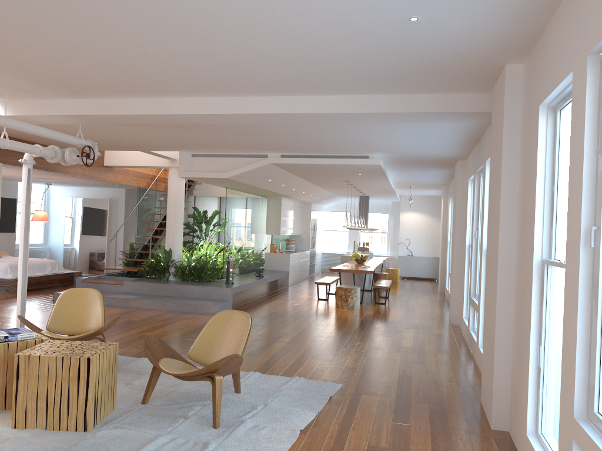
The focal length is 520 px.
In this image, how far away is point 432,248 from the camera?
55.9 ft

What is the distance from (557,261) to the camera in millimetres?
3066

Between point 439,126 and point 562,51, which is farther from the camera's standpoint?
point 439,126

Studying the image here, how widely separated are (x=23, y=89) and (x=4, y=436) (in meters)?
3.54

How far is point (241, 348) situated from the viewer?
421 centimetres

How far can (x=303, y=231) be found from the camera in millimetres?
15897

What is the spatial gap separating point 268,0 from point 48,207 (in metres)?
13.3

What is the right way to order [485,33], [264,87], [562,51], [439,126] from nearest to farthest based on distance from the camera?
[562,51] → [485,33] → [264,87] → [439,126]

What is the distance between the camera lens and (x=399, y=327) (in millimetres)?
8072

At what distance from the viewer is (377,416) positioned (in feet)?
13.6

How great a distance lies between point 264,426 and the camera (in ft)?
12.6

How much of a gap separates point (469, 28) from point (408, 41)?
430 mm

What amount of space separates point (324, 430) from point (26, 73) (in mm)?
4077

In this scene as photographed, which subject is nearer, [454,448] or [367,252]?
[454,448]

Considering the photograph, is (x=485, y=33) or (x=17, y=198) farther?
(x=17, y=198)

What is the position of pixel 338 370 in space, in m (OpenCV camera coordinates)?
(0.40, 1.52, 5.46)

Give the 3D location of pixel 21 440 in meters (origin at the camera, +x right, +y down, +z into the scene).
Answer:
(-1.83, 1.40, 3.40)

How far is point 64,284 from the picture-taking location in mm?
11386

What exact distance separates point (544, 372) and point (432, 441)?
3.11 feet

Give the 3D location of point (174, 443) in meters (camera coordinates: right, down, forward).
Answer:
(-0.84, 1.45, 3.45)

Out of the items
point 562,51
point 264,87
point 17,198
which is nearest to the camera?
point 562,51

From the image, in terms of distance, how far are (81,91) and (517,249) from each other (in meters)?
4.47

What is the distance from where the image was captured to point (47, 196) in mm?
14362
